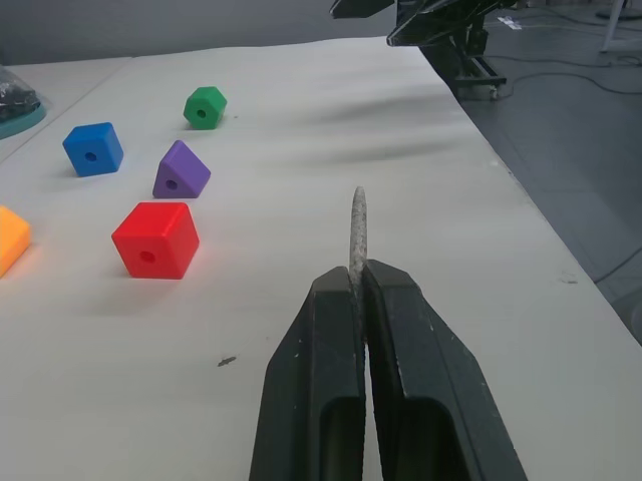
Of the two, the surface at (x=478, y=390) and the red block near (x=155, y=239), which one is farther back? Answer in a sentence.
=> The red block near (x=155, y=239) is deeper.
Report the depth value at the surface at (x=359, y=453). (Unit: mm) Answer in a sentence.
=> The surface at (x=359, y=453) sits about 61 millimeters away.
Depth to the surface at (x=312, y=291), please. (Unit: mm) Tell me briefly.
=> Roughly 80 millimeters.
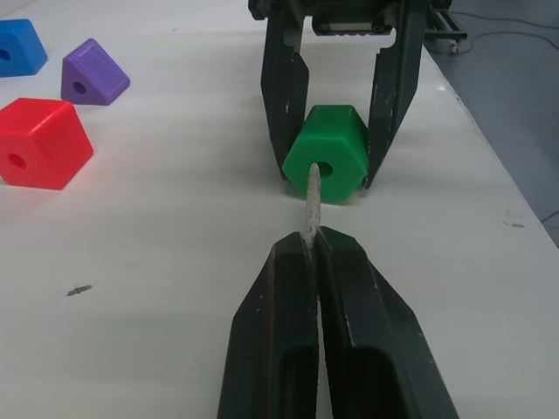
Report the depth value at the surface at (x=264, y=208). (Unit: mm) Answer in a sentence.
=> The surface at (x=264, y=208) sits about 140 millimeters away.
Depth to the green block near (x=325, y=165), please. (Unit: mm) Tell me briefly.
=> Roughly 135 millimeters.
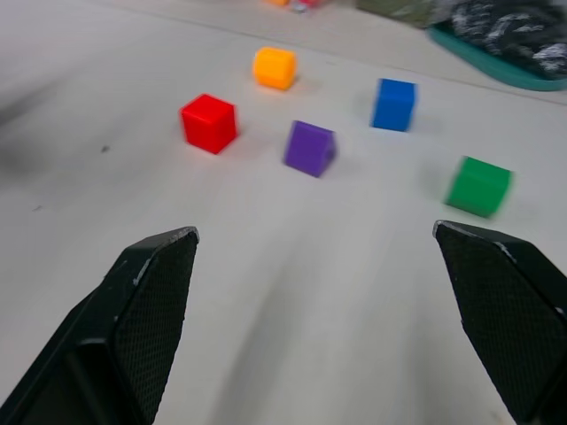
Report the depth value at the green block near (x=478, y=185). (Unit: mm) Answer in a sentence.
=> The green block near (x=478, y=185) sits about 208 millimeters away.
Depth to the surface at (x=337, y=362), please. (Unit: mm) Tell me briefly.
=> Roughly 155 millimeters.
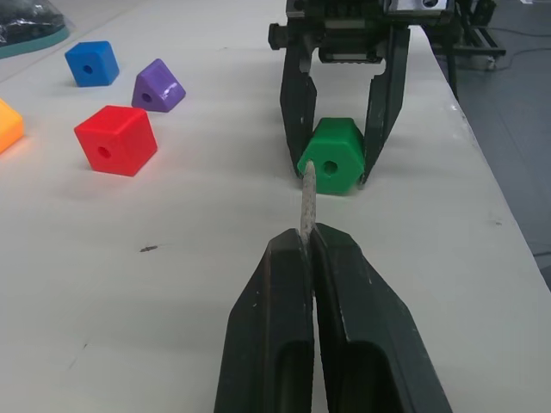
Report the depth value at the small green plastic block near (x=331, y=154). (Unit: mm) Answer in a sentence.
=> The small green plastic block near (x=331, y=154) sits about 163 millimeters away.
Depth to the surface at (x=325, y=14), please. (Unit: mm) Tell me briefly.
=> Roughly 166 millimeters.
